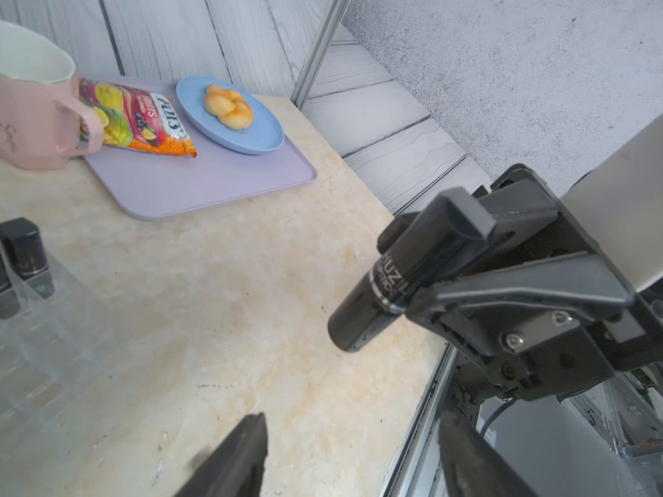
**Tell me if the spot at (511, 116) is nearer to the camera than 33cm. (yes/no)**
No

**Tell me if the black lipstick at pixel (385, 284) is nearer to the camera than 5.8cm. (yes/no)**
No

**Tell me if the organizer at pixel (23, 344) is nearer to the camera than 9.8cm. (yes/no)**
No

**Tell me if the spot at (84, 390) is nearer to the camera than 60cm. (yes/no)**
Yes

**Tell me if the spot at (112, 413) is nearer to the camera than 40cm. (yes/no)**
Yes

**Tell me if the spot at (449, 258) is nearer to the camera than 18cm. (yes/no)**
Yes

